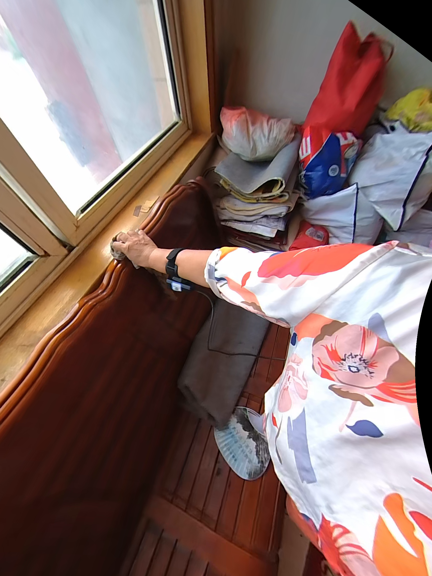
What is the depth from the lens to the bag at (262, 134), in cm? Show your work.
Opposite edges: (219, 116), (294, 136)
Actual size parallel to the image plane ≈ 35.0 cm
Size in pixels = √((294 - 219)² + (136 - 116)²) = 78 px
Focal length ≈ 200 px
Distance = focal length × actual size / size in pixels = 200 × 35.0 / 78 = 89.7 cm
